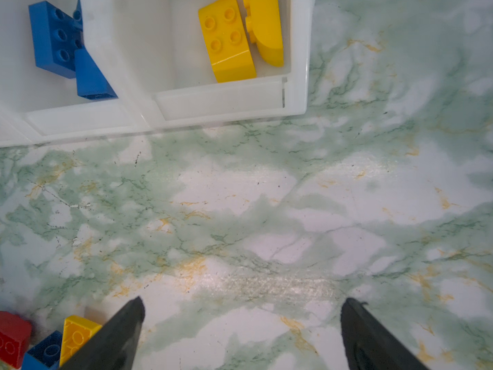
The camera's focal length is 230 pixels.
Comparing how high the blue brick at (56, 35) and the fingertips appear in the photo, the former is higher.
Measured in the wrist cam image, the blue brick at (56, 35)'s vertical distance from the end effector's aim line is 0.103 meters up.
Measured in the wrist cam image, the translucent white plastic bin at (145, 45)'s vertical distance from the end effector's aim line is 0.094 meters up.
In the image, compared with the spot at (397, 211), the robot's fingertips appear lower.
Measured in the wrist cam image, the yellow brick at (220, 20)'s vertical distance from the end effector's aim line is 0.110 meters up.
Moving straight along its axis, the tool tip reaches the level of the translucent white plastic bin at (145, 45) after 0.122 meters.
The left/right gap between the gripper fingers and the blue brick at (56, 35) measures 0.154 meters left.
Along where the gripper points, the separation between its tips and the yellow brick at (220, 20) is 0.148 meters.
